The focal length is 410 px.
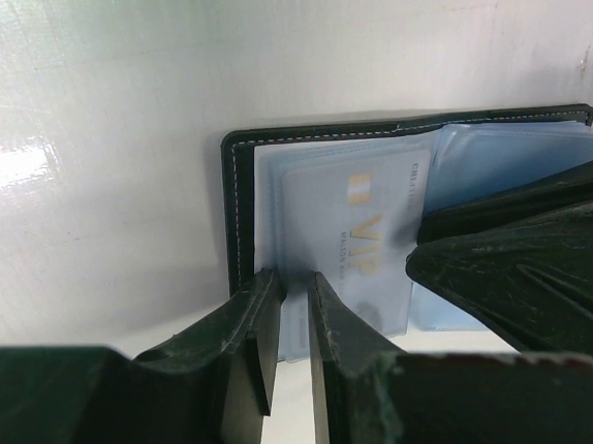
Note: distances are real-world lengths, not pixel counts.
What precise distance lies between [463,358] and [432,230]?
5.65 inches

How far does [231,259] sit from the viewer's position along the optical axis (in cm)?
15.5

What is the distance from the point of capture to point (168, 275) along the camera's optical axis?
0.497 ft

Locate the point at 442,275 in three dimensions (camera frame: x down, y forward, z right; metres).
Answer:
(0.020, 0.152, 0.055)

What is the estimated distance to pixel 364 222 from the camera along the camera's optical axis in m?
0.163

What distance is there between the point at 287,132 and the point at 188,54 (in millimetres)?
39

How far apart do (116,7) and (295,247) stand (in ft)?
0.318

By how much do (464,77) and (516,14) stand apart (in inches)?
1.09

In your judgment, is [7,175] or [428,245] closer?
[7,175]

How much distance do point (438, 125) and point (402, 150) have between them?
0.018 metres

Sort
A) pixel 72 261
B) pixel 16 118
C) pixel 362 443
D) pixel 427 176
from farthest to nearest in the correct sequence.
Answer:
pixel 427 176 → pixel 72 261 → pixel 16 118 → pixel 362 443

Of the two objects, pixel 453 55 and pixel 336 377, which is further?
pixel 453 55

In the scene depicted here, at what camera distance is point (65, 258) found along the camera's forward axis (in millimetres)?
136

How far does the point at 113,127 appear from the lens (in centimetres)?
12.2

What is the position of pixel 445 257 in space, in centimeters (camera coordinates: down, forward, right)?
(1.3, 15.0, 5.5)

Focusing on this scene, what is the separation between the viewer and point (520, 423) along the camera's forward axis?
2.9 centimetres

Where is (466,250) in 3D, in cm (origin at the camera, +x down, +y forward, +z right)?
(1.0, 14.4, 6.1)

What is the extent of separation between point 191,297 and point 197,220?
0.114 ft

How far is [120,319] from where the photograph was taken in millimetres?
154

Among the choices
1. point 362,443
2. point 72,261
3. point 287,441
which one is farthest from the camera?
point 287,441

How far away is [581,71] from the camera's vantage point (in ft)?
0.550

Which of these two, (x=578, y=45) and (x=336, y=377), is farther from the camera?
(x=578, y=45)

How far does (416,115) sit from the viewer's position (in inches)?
5.99
